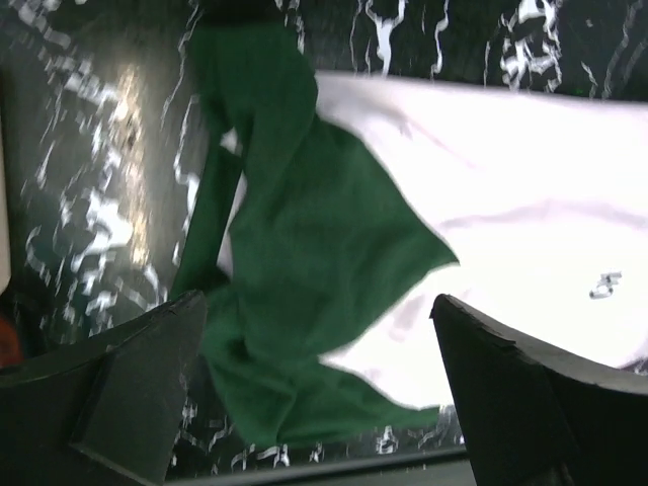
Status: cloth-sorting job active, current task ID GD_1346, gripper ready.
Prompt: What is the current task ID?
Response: GD_1346

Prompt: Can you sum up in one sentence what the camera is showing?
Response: A dark green cloth lies crumpled over a white cloth on a black, white-veined marble-look surface, with my two dark gripper fingers in the foreground.

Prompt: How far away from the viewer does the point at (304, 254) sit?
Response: Estimated at 0.256 m.

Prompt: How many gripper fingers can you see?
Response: I can see two gripper fingers.

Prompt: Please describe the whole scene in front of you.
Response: I'm looking down at a shiny black surface with white marble-like veins. A rumpled dark green cloth lies partly over a white cloth that has a small dark mark on it and runs off to the right. My two dark gripper fingers reach in from the bottom corners, and part of a reddish object shows at the left edge.

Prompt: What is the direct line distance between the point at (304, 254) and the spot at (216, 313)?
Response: Approximately 0.082 m.

